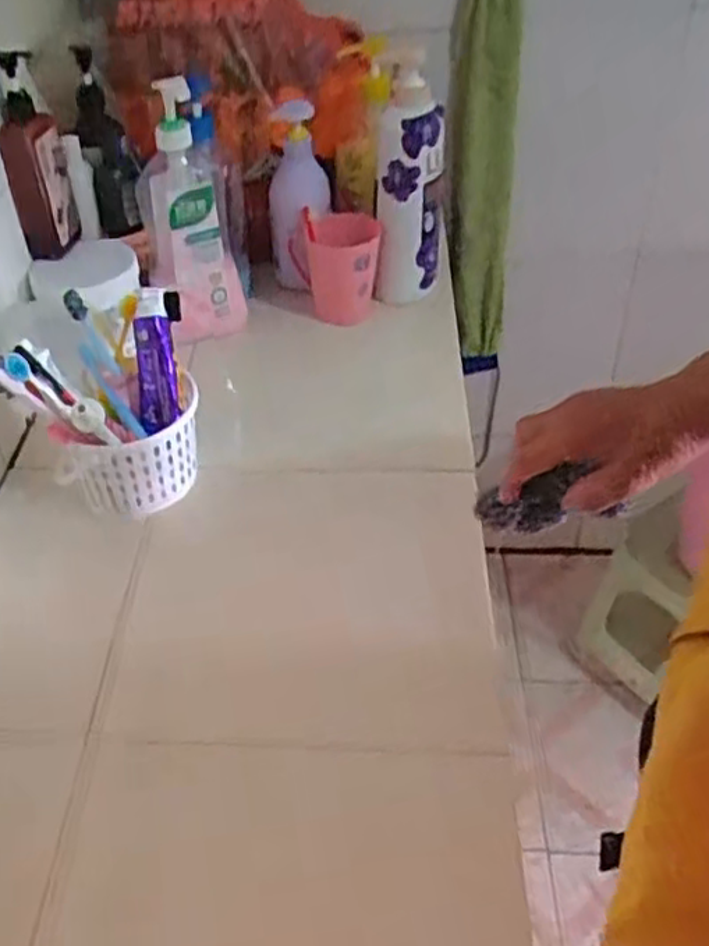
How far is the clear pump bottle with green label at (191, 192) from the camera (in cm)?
96.3
